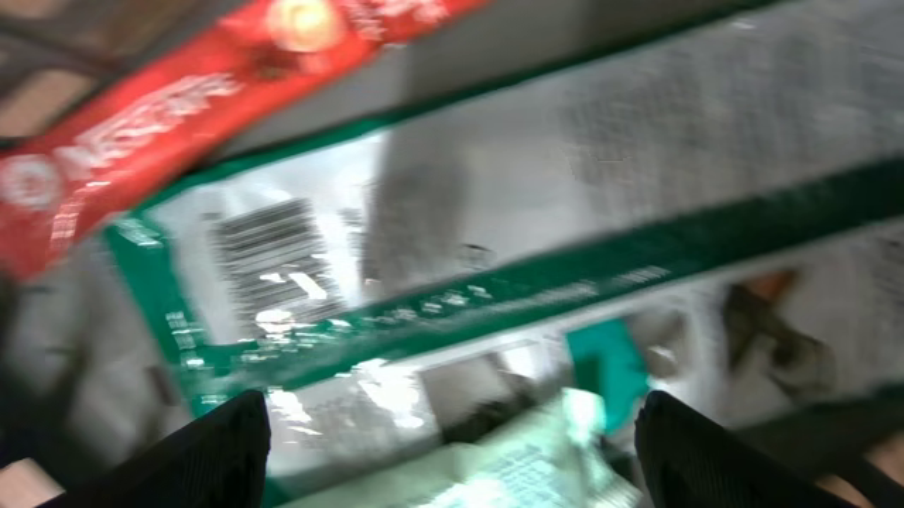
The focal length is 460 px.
Prompt: Would pushing the barcode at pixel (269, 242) toward the gripper mean moving it leftward in the camera's view?
Response: no

Prompt: A scanner reads this picture one horizontal line at a time, beginning with the bottom line. Which of the packet at pixel (287, 44) or the barcode does it reach first?
Response: the barcode

Prompt: Suppose you tipped the photo onto its side so its top edge faced right. Which of the barcode or the packet at pixel (287, 44) would sit nearer the left edge?
Response: the barcode

